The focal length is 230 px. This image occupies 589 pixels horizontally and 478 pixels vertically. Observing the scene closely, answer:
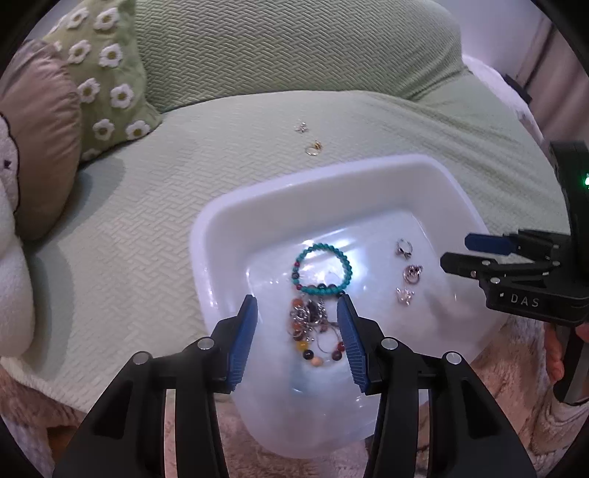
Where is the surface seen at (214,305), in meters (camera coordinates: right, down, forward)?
(-0.056, 0.043, 0.150)

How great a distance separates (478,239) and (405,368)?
0.619ft

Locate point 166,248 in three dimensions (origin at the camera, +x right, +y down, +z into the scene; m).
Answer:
(-0.135, 0.003, 0.215)

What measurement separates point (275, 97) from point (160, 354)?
43.5 cm

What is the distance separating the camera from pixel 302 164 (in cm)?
27.8

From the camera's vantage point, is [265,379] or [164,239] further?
[164,239]

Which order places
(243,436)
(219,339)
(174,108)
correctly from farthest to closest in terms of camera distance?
(174,108) → (243,436) → (219,339)

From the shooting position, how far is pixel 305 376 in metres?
0.18

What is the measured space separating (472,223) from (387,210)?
0.11 m

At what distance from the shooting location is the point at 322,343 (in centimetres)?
19.6

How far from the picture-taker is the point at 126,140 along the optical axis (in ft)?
0.99

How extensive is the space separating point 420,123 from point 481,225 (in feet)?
0.88

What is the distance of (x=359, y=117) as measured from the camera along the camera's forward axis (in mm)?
341

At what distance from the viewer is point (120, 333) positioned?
0.555 ft

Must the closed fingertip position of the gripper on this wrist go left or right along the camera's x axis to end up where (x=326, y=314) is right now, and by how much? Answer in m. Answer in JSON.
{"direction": "right", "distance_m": 0.032}

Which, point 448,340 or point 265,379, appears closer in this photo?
point 265,379

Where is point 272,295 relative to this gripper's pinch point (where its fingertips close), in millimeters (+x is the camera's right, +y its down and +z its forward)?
(-19, 13, 81)

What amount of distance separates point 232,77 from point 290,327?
43.3cm

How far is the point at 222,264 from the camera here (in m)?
0.18

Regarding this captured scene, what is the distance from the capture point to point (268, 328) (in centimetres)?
19.8

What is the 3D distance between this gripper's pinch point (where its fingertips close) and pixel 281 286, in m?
0.09

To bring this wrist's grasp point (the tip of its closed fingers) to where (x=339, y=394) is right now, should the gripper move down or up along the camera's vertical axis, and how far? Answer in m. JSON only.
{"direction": "down", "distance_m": 0.105}

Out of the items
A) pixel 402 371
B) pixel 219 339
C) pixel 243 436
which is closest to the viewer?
pixel 402 371

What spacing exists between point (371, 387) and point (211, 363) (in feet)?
0.18

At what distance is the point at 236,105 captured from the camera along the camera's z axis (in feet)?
1.12

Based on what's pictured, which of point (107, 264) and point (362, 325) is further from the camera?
point (107, 264)

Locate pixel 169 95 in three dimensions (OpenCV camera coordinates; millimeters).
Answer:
(-241, -291, 321)
